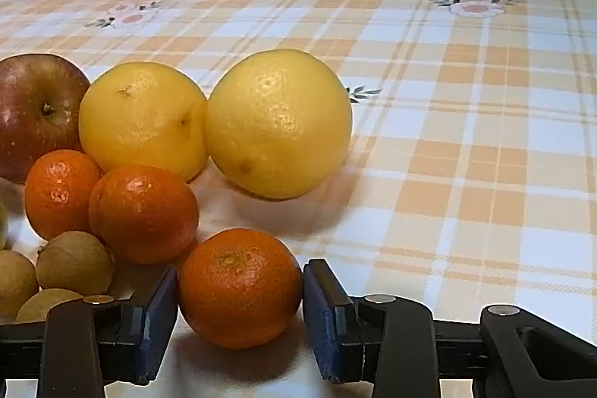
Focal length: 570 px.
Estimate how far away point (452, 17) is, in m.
0.349
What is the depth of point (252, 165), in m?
0.200
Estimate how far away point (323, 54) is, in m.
0.331
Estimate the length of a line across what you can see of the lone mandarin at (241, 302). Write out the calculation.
Actual size ≈ 3.3 cm
Edge pixels: (235, 228), (246, 349)
Size in pixels = √((246 − 235)² + (349 − 228)²) = 121 px
